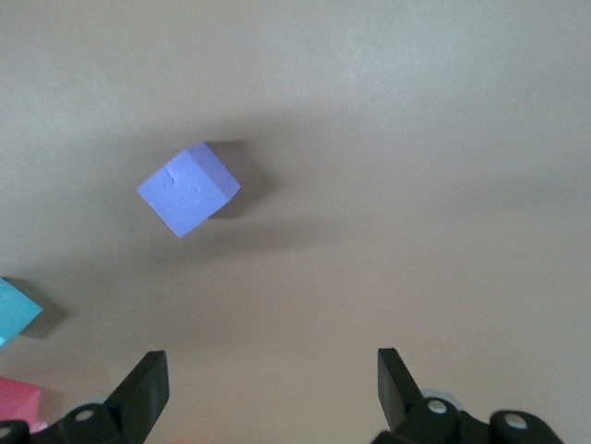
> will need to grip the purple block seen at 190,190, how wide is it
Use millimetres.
I'd estimate 75 mm.
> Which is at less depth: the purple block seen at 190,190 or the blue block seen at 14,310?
The purple block is in front.
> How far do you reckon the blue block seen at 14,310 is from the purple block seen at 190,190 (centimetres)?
Roughly 28.2 cm in a straight line.
